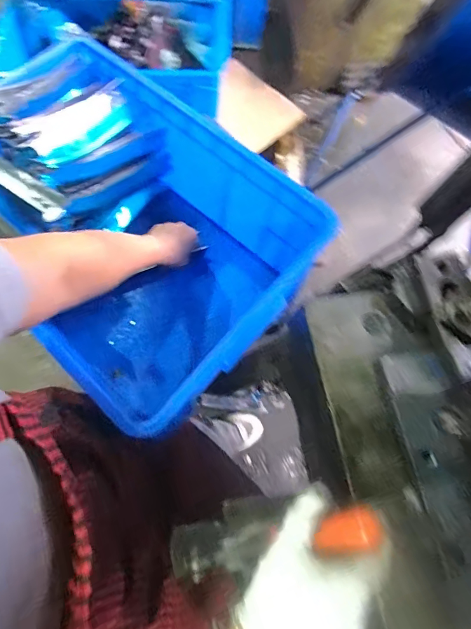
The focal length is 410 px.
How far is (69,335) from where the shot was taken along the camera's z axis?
61.4cm

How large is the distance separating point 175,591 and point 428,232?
598 millimetres

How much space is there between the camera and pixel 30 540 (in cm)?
23.9

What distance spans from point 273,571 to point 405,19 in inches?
63.02

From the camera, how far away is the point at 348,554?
33.4 centimetres

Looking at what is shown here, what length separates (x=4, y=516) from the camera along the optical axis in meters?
0.22

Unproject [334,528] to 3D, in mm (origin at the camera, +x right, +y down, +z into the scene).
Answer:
(72, 159, 339)

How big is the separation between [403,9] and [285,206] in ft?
3.93

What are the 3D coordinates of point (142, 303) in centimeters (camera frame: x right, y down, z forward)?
(-15.3, -2.0, 64.8)

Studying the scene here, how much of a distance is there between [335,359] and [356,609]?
9.30 inches

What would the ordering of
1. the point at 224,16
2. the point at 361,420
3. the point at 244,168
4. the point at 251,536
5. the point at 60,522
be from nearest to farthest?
1. the point at 60,522
2. the point at 251,536
3. the point at 361,420
4. the point at 244,168
5. the point at 224,16

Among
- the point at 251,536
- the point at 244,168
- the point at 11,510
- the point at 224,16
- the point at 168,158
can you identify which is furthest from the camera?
the point at 224,16

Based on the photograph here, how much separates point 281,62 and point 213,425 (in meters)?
0.98

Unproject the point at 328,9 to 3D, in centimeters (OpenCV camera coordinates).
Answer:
(31.1, -102.2, 130.2)

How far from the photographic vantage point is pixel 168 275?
26.53 inches

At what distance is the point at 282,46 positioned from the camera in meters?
1.01

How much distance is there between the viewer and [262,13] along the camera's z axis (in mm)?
899

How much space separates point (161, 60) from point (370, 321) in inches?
28.26

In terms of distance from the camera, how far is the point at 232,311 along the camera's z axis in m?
0.66

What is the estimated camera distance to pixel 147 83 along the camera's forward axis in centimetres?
57.1

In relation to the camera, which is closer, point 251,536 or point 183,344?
point 251,536

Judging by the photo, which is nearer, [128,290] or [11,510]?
[11,510]
